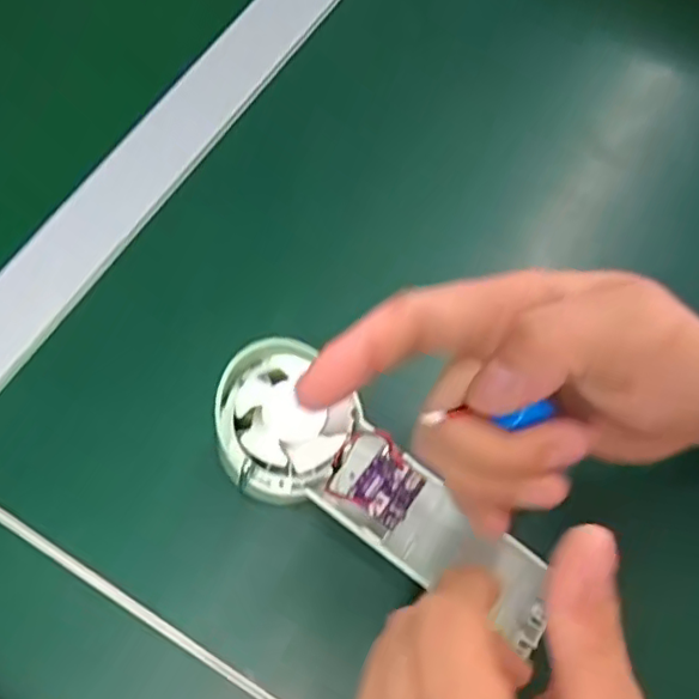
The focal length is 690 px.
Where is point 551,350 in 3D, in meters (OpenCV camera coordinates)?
(0.058, 0.001, 0.196)

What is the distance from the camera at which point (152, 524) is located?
1.082ft

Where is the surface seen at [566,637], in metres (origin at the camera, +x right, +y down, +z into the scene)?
(0.059, 0.078, 0.179)

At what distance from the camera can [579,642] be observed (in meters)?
0.179

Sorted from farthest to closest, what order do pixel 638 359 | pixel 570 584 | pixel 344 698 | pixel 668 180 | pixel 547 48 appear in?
pixel 668 180
pixel 547 48
pixel 344 698
pixel 638 359
pixel 570 584

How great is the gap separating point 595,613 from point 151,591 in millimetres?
204

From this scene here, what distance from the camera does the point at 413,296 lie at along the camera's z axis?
8.44 inches

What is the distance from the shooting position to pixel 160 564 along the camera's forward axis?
31.3 cm

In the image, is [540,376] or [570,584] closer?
[570,584]

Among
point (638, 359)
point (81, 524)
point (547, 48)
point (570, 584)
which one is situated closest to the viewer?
point (570, 584)

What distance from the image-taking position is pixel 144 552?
0.320 m

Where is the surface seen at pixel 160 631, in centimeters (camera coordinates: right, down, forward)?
(-8.3, 12.5, 29.9)

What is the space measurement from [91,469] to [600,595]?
27.6 centimetres

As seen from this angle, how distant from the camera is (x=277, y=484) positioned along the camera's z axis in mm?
290

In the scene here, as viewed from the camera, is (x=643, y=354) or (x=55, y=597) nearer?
(x=643, y=354)

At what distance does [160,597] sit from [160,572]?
0.038ft

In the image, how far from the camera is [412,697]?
0.592ft

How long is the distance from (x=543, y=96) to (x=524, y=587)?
0.281 meters

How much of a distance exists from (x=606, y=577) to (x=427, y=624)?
51 mm

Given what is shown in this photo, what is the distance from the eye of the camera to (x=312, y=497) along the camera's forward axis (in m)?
0.290

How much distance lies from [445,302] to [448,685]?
4.28 inches

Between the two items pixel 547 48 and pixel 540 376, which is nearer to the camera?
pixel 540 376

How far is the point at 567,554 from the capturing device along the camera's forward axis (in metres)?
0.178
